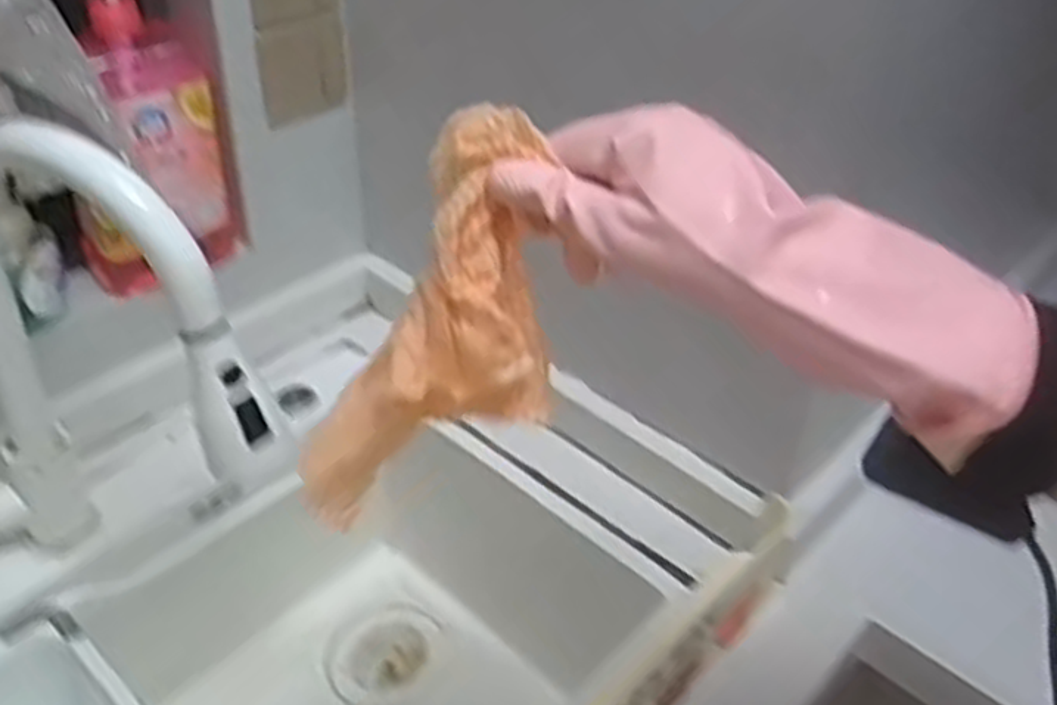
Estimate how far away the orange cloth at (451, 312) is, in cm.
45.8
